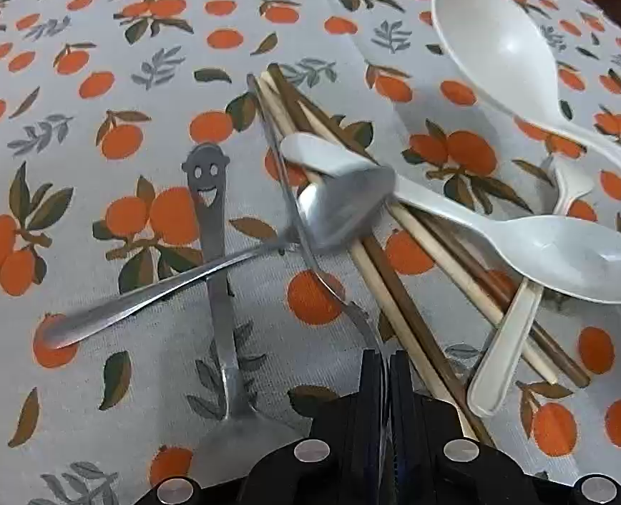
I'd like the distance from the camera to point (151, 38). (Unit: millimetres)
226 millimetres.
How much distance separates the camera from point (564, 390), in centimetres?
14.5 centimetres.
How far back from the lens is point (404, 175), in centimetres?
18.8 centimetres.
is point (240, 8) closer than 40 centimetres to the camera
Yep.
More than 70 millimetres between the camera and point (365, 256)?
Yep.
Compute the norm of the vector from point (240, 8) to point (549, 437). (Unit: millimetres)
281 millimetres.
